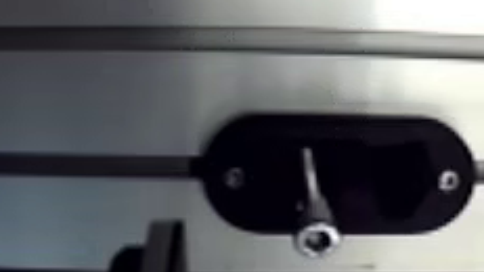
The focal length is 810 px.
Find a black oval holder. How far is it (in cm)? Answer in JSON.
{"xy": [384, 176], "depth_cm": 29.6}
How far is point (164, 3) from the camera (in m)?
0.288
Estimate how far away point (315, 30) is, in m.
0.296
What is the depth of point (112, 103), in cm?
30.0
